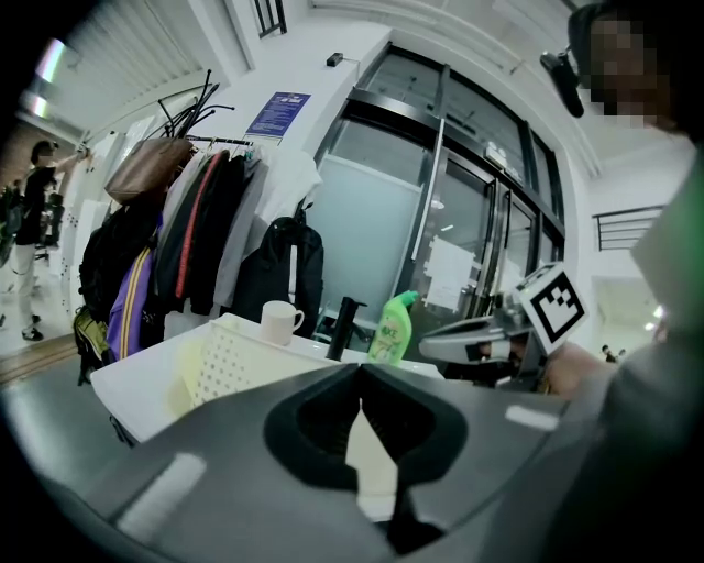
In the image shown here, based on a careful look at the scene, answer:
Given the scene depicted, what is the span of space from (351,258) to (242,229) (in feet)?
2.708

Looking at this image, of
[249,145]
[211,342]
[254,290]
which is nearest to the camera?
[211,342]

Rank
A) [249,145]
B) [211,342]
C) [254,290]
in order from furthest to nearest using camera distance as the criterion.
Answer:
[249,145]
[254,290]
[211,342]

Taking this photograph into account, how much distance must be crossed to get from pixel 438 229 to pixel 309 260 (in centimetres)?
115.2

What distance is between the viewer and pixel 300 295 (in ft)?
2.036

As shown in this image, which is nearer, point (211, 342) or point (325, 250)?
point (211, 342)

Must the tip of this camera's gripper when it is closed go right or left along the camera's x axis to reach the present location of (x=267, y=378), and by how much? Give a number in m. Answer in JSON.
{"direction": "left", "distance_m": 0.098}

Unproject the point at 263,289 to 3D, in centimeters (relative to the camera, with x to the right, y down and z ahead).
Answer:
(-31.5, 3.0, 51.4)

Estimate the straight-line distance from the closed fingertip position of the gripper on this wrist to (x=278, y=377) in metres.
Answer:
0.104

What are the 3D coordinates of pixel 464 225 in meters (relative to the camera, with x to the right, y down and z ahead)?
(0.997, -0.511, 1.344)

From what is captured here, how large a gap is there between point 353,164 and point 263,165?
88.9 cm

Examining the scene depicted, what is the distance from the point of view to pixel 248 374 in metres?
0.135

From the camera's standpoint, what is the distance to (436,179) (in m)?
1.223

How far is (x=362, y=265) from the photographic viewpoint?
129.1 centimetres

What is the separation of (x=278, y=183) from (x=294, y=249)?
34.0 centimetres

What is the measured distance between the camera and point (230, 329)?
14.8 centimetres

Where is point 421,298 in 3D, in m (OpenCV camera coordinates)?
(0.534, 0.147, 1.318)

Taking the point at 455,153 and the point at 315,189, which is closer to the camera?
the point at 315,189

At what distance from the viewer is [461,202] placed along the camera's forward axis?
1.332 metres

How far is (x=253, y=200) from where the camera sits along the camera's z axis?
56.8cm

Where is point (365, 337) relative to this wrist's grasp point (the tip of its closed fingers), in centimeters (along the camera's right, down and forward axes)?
(1.0, 6.8, 23.5)

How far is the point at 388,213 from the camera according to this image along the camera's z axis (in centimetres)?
129.0

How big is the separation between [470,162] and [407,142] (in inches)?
27.24

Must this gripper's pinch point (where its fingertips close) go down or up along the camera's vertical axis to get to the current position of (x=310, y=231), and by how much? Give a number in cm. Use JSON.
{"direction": "up", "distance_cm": 28.1}

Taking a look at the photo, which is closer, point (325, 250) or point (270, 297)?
point (270, 297)

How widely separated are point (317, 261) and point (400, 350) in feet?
1.592

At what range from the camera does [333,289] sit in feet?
4.189
